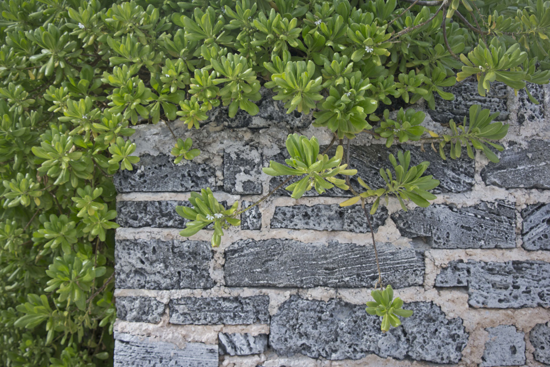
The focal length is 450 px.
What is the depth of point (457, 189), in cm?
122.3
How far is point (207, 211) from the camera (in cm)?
107.3
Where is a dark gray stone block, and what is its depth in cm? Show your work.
Position in the image: (378, 159)
Opposite edges: (266, 164), (474, 169)
Apparent size = √((474 - 266)² + (169 - 164)²) = 208 px
Actual size ≈ 56.0 cm
Depth = focal length × actual size / apparent size = 450 × 56.0 / 208 = 121.2 cm
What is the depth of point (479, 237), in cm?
122.3
